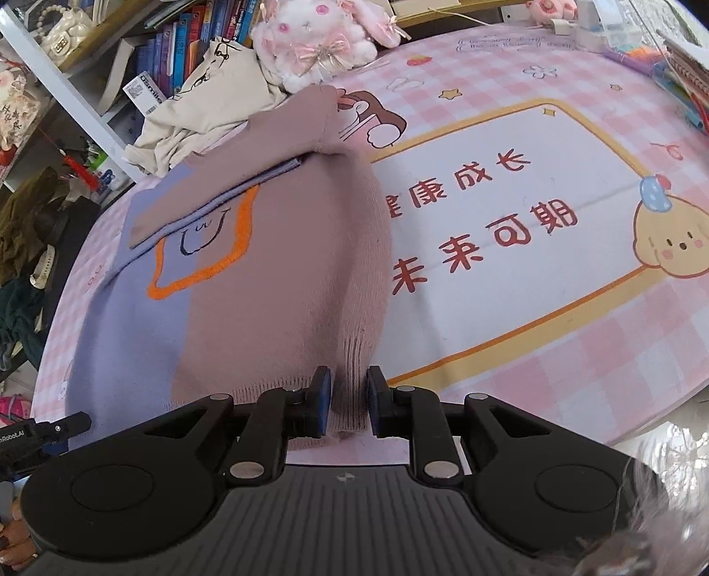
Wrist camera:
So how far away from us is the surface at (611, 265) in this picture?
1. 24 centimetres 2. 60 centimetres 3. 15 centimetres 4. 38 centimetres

3

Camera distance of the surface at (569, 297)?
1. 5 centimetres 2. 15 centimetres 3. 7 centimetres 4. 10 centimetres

2

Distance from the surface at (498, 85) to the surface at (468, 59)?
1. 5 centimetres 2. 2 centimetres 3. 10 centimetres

3

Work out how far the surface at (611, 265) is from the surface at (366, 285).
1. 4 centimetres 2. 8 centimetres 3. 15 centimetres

3

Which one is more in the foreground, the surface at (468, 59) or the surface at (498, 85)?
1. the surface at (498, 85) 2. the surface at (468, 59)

1

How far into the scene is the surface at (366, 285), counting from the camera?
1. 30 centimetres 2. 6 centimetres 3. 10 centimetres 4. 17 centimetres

4

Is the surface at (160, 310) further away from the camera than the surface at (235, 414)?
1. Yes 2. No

1

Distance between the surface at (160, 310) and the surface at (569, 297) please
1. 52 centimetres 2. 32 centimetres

2

